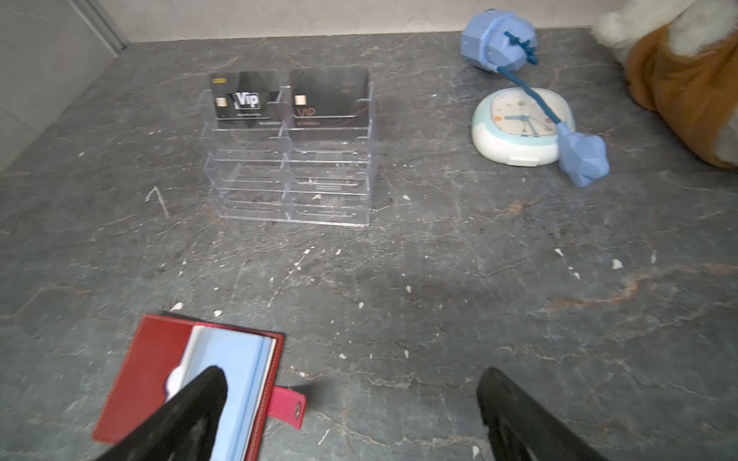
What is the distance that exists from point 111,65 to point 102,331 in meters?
0.615

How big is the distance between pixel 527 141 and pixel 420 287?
190 millimetres

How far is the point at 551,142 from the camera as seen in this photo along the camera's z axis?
0.288 metres

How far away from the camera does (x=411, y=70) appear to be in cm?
42.7

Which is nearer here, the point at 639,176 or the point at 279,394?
the point at 279,394

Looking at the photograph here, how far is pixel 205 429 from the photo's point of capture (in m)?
0.069

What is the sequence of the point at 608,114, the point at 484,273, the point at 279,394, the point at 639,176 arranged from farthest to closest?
the point at 608,114
the point at 639,176
the point at 484,273
the point at 279,394

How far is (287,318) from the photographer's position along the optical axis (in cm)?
26.3

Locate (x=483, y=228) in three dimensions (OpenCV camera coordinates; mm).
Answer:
(122, -1, 289)

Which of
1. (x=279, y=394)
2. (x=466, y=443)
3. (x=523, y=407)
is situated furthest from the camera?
(x=279, y=394)

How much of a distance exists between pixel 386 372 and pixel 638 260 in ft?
0.842

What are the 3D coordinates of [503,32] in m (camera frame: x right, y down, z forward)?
(0.162, -0.226, 0.326)

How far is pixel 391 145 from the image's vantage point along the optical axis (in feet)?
1.173

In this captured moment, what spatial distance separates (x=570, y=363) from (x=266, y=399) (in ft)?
0.861

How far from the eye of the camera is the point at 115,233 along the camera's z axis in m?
0.335

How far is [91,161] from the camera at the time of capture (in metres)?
0.411

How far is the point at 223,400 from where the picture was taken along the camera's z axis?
3.10 inches

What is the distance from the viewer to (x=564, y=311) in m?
0.246

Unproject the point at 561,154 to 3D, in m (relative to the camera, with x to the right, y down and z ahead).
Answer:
(0.202, -0.076, 0.288)

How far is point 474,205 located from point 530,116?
0.375ft

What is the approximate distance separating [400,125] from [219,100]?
0.232m

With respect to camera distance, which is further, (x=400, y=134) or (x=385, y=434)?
(x=400, y=134)
